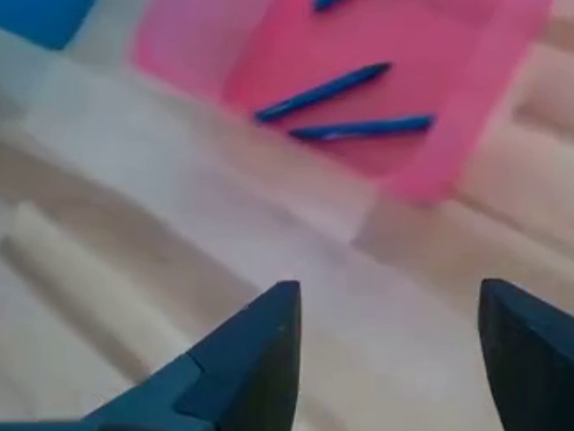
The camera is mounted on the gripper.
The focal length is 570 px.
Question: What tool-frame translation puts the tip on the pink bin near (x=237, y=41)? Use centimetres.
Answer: You'd move 7.9 centimeters left, 2.8 centimeters up and 28.0 centimeters forward.

